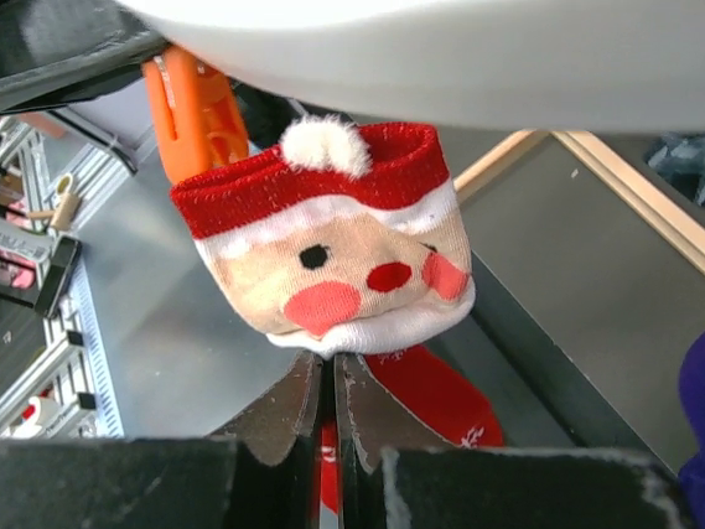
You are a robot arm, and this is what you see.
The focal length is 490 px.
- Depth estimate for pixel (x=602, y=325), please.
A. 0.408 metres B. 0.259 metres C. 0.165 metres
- A. 0.408 metres
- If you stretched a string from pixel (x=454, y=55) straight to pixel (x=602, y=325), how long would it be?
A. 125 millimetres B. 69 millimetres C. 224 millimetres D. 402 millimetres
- D. 402 millimetres
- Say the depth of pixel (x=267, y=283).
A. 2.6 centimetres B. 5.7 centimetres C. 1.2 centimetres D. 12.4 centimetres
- D. 12.4 centimetres
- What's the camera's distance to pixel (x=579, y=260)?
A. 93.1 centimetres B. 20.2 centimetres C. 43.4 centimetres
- C. 43.4 centimetres
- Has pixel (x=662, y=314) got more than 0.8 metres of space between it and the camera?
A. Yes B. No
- B. No
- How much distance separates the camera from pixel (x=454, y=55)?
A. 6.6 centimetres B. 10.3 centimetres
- A. 6.6 centimetres
